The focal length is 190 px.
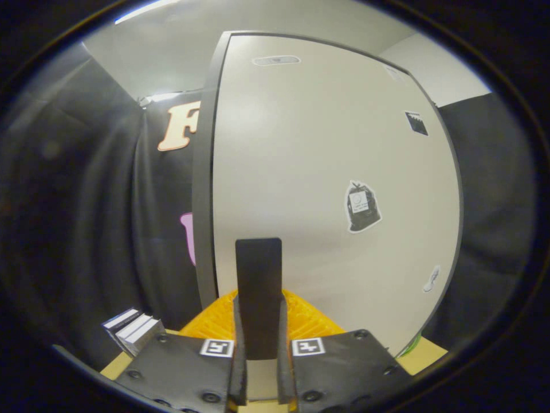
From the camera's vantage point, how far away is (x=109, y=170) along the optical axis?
1.708 ft

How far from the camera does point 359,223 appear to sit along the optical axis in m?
0.167

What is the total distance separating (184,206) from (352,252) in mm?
661

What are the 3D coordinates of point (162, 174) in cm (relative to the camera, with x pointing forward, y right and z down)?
(66.1, -45.7, -15.8)

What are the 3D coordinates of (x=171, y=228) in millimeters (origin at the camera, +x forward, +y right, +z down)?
(645, -399, 93)

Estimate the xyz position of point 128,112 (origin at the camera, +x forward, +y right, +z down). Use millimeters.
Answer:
(569, -675, -524)

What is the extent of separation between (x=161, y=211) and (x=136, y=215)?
11.9 centimetres

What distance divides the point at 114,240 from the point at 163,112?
0.713m

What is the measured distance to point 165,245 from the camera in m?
0.628

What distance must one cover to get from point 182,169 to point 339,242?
27.95 inches

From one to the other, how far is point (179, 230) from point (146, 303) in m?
0.430

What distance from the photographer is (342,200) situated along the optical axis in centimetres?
16.6

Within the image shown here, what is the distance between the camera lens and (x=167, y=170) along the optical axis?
2.194ft

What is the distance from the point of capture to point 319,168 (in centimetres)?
16.5

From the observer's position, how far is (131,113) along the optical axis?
1.927ft

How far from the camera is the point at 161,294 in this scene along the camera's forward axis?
0.597 meters

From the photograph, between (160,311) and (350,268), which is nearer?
(350,268)

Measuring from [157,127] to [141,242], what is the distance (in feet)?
1.952

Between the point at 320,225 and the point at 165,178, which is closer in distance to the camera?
the point at 320,225

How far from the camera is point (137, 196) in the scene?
0.621m
